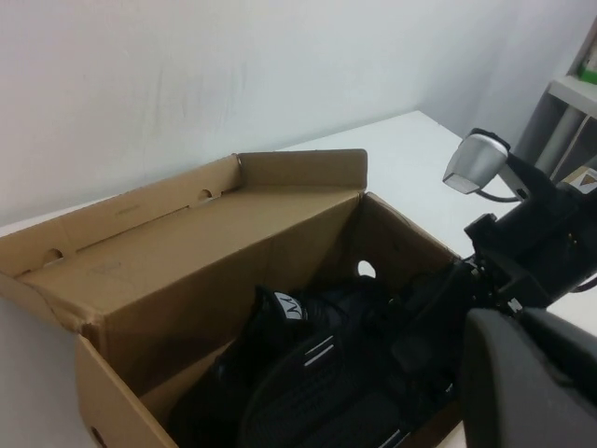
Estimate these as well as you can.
Tell me the distance from the viewpoint to the box at [187, 280]. I need it in cm.
45 cm
Please give distance of the white tongue label at [291, 307] from point [414, 184]. I need it in cm.
45 cm
Of the white tongue label at [291, 307] and point [490, 396], which lies nearer to the camera?
point [490, 396]
Does the camera see point [488, 91] from a shorter distance than point [414, 184]? True or false?
false
Estimate how far point [116, 413] lies from the box at [187, 280] in the physical scene. I need it in cm.
11 cm
Depth estimate for point [131, 43], please. I need it in cm.
59 cm
